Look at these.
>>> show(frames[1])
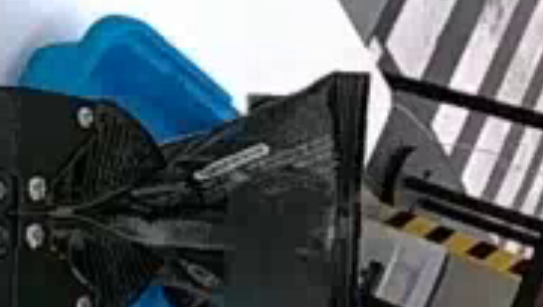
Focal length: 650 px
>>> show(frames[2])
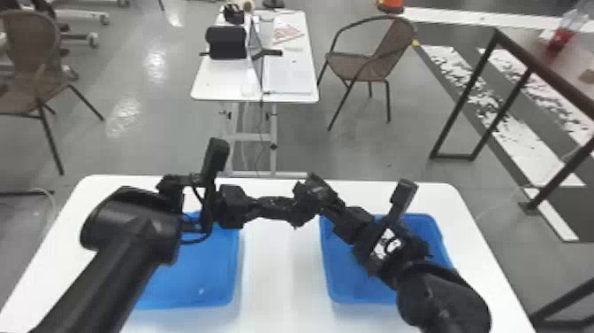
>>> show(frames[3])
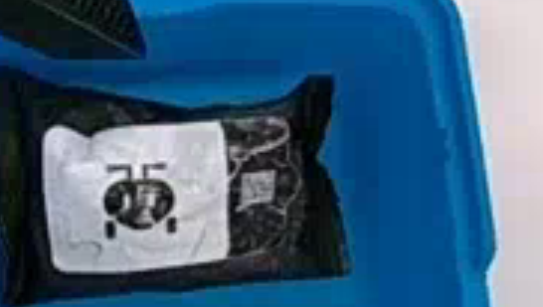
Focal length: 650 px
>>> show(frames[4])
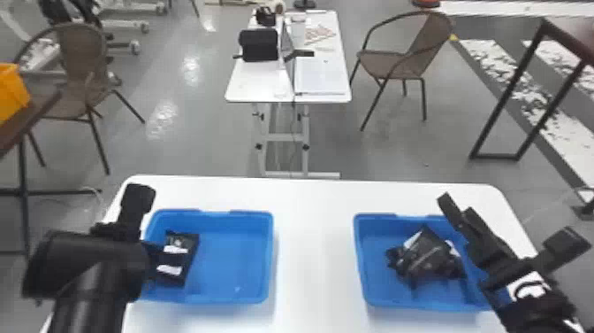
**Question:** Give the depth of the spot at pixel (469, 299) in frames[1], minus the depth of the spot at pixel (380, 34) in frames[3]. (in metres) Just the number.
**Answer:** 2.20

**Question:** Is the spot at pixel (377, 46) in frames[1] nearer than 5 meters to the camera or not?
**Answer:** Yes

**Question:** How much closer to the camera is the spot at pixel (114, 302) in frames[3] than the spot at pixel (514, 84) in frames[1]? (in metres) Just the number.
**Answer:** 3.62

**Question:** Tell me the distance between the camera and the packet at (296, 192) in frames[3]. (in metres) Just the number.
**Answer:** 0.26

